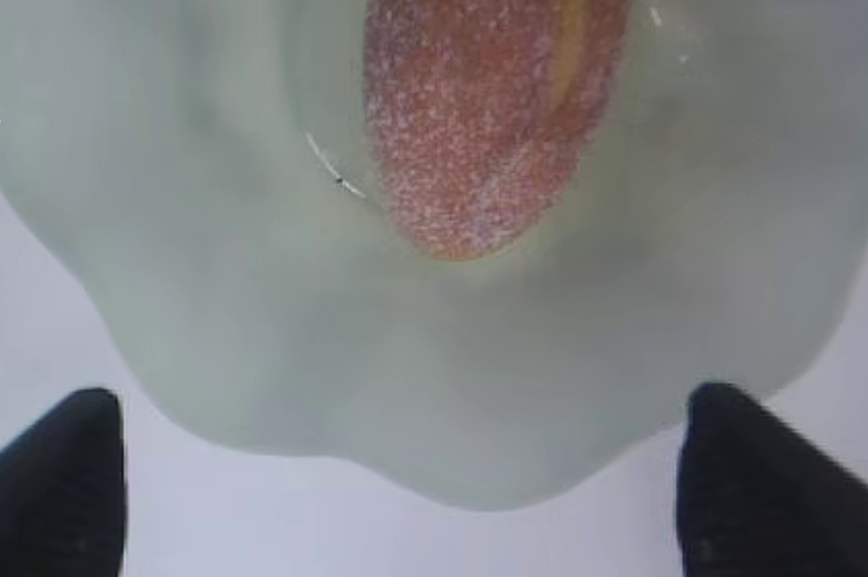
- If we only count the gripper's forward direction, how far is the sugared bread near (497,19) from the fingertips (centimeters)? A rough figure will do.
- approximately 12 cm
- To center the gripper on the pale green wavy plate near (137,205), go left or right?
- left
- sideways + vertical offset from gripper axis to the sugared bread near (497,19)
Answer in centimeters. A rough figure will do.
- right 2 cm; up 3 cm
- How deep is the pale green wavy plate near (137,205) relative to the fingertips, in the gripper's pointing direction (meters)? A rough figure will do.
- approximately 0.13 m
